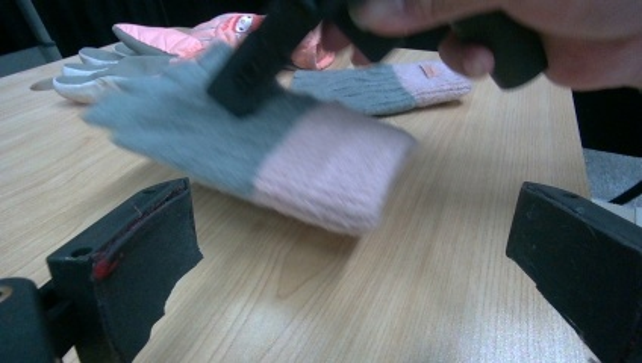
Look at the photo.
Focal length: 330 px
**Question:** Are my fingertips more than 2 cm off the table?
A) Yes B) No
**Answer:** A)

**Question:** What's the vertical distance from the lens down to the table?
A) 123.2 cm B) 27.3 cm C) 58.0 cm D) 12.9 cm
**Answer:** D)

